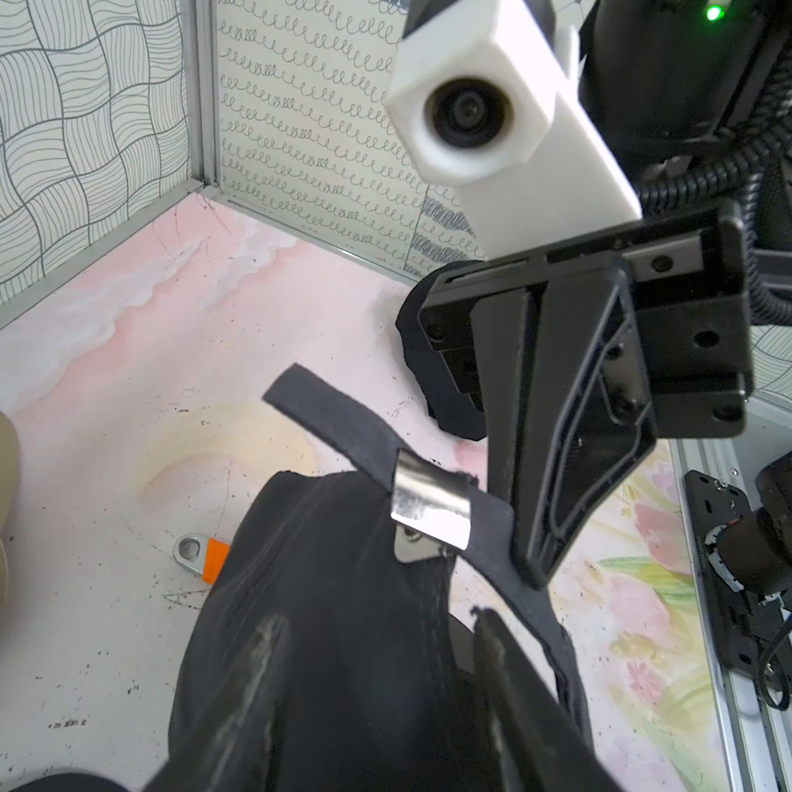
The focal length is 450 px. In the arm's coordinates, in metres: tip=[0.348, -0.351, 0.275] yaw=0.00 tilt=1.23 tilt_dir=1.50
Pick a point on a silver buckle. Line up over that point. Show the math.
Silver buckle: pixel (431, 506)
Where the gripper would land: (299, 764)
Offset right in the image ≈ 0.007 m
Offset up in the image ≈ 0.020 m
Image right, in the arm's axes = (cos(yaw), sin(yaw)) = (cos(0.00), sin(0.00)) = (1.000, 0.000)
Image up, in the arm's axes = (-sin(yaw), cos(yaw)) = (0.000, 1.000)
Move = offset right × image right + offset up × image up = 0.007 × (1.000, 0.000) + 0.020 × (0.000, 1.000) = (0.007, 0.020) m
Goal = tip + move = (0.348, -0.351) + (0.007, 0.020) = (0.355, -0.331) m
Length of the move = √(0.007² + 0.020²) = 0.021 m
Already lined up (within 0.02 m)? 0.021 ≥ 0.02, so no
